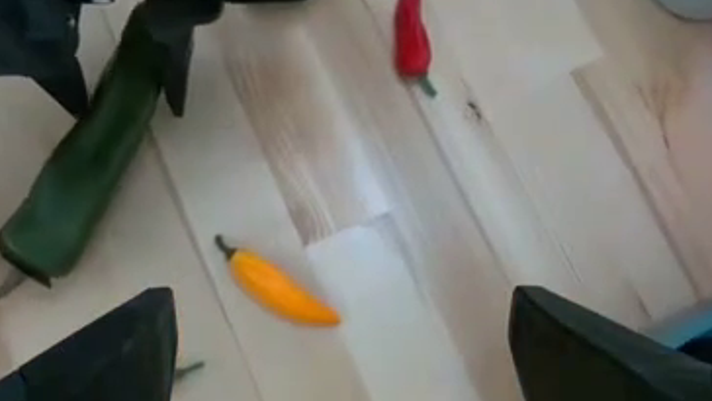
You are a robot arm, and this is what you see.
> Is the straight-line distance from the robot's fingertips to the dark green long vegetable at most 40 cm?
Yes
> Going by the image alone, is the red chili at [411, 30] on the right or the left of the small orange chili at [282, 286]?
Right
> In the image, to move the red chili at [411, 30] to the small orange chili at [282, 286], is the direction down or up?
Down
